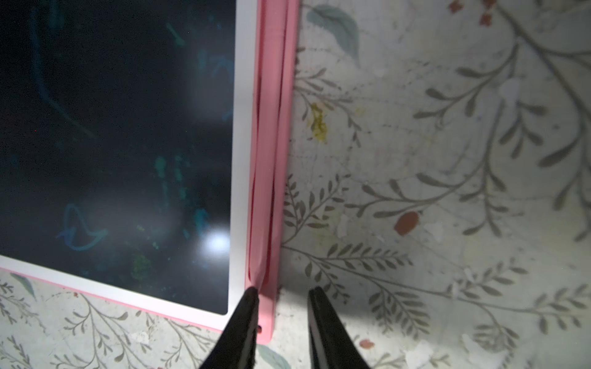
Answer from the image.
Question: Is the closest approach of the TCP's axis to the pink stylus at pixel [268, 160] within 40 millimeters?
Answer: Nope.

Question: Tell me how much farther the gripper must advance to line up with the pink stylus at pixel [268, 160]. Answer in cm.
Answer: Around 2.2 centimeters.

